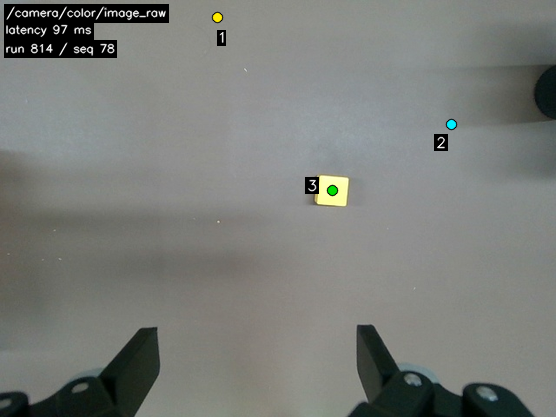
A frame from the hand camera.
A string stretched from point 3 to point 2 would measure 25.0 centimeters.
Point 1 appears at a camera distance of 57.8 centimeters.
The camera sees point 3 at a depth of 56.8 centimeters.
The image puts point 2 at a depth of 59.5 centimeters.
